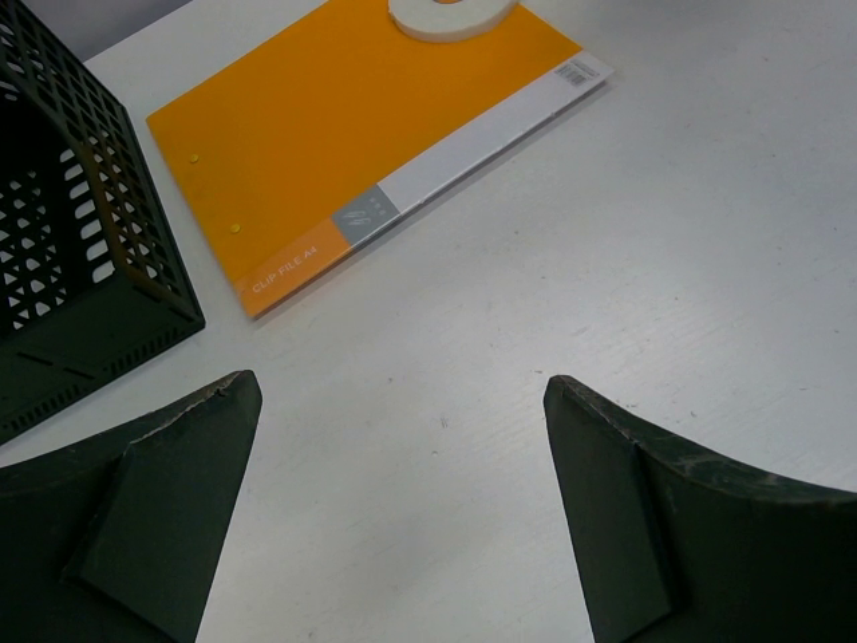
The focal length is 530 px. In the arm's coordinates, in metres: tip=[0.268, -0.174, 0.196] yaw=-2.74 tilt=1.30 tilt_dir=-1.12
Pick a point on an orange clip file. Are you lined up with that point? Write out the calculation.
Orange clip file: at (336, 149)
Where the gripper would land if lowered straight down: (463, 473)
Error right in the image ~ -0.090 m
Error up in the image ~ 0.244 m
Image right, in the arm's axes = (cos(yaw), sin(yaw)) = (cos(-2.74), sin(-2.74)) = (-0.920, -0.391)
Image up, in the arm's axes = (-sin(yaw), cos(yaw)) = (0.391, -0.920)
Move = error right * image right + error up * image up = -0.090 * (-0.920, -0.391) + 0.244 * (0.391, -0.920) = (0.178, -0.189) m
New position = tip + move = (0.268, -0.174) + (0.178, -0.189) = (0.446, -0.363) m
Length of the move = sqrt(0.178**2 + (-0.189)**2) = 0.260 m
Lined up (within 0.02 m)? 0.260 >= 0.02, so no
